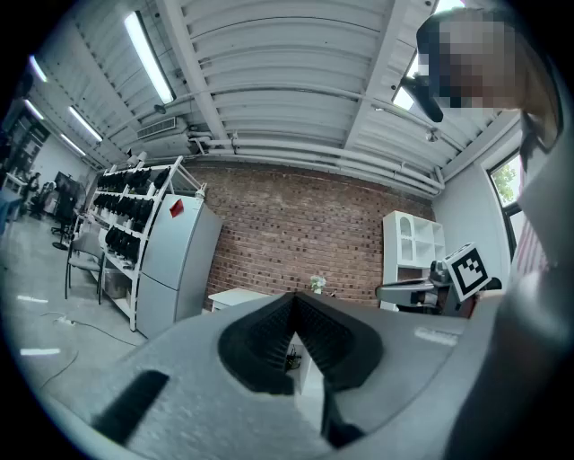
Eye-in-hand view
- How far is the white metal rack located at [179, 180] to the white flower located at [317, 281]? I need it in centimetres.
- 199.8 cm
